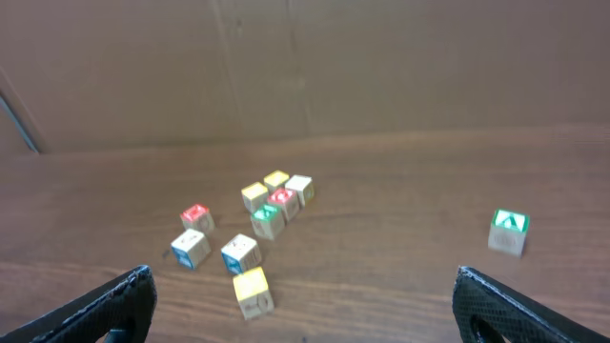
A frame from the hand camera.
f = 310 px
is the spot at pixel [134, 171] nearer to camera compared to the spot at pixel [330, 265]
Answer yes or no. no
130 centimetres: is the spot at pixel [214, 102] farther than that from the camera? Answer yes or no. no
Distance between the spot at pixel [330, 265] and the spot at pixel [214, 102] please roughly 47.0 centimetres
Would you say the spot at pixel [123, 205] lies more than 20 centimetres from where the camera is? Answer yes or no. yes
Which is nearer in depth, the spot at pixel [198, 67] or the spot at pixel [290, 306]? the spot at pixel [290, 306]
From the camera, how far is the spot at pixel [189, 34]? roughly 60.8 centimetres
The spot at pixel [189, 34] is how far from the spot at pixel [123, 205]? roughly 34.8 centimetres
